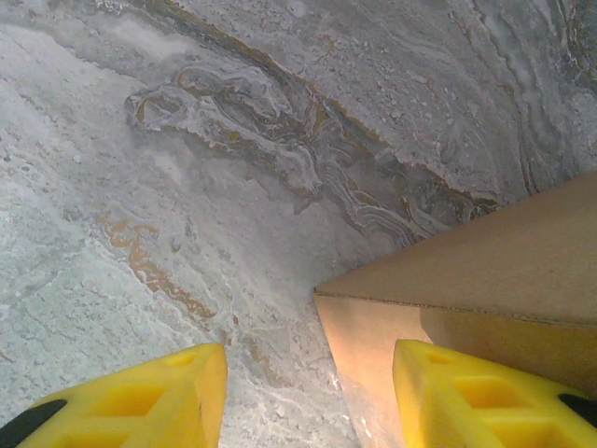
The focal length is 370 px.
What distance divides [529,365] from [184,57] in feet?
0.630

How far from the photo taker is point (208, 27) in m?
0.190

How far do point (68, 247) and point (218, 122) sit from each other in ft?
0.302

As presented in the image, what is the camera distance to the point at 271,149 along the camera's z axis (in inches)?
7.67

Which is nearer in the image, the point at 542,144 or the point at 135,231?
the point at 135,231

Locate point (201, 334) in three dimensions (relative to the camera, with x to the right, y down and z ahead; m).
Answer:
(-0.049, 0.053, 0.178)

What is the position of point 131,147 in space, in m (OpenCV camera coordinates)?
(-0.083, -0.037, 0.175)

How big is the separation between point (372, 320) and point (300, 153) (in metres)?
0.102

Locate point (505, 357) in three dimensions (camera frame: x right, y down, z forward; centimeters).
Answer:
(4.3, 2.8, 7.7)

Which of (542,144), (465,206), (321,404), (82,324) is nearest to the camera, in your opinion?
(82,324)

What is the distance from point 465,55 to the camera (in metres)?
0.237

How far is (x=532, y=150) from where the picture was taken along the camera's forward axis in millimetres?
246

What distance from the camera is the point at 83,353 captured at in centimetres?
16.3

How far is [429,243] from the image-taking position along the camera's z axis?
199 mm

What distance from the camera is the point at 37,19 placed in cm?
16.8

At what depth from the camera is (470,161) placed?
0.757ft

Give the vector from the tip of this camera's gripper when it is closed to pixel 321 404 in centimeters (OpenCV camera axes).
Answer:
(0.8, 5.9, 9.8)

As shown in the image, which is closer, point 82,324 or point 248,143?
point 82,324

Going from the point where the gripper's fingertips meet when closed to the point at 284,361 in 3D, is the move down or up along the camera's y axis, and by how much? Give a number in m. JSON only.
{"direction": "down", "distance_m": 0.035}

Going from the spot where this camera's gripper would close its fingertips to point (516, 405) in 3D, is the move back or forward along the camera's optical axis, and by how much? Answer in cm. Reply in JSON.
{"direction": "back", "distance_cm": 2.9}

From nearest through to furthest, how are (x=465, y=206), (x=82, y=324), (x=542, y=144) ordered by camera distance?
(x=82, y=324) < (x=465, y=206) < (x=542, y=144)

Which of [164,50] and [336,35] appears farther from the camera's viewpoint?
[336,35]

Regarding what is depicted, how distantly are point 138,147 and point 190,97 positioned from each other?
3.6 cm

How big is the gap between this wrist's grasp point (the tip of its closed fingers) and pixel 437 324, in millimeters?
36

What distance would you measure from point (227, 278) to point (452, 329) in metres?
0.119

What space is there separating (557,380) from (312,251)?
138 mm

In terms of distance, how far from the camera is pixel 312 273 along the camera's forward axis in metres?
0.196
